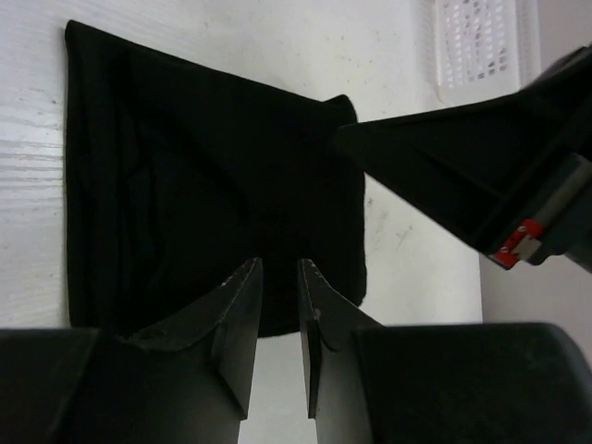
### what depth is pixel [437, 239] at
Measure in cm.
50.4 cm

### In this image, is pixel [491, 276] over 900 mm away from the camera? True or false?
false

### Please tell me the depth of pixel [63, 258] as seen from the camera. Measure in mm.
163 mm

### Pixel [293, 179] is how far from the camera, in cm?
27.7 cm

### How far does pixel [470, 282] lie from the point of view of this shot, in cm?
61.9 cm

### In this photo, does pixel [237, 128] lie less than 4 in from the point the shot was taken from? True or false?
false

